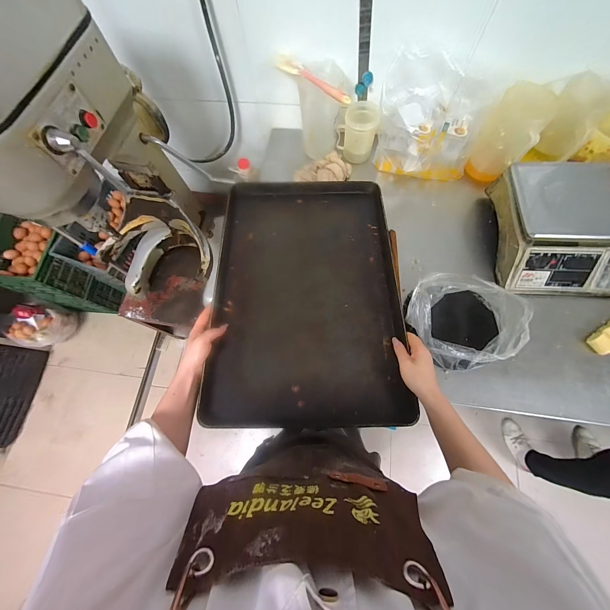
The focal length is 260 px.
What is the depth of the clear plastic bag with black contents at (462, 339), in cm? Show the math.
Edge pixels: (404, 317), (532, 317)
Physical span ≈ 30.8 cm
Apparent span = 532 - 404 = 128 px
Depth = focal length * physical span / apparent span = 260 * 30.8 / 128 = 62.6 cm
